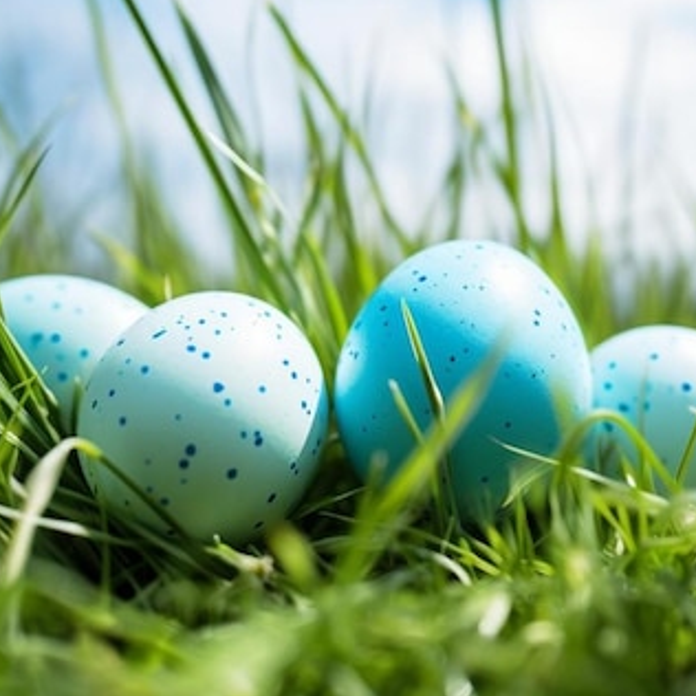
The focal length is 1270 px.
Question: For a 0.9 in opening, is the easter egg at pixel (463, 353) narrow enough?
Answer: No.

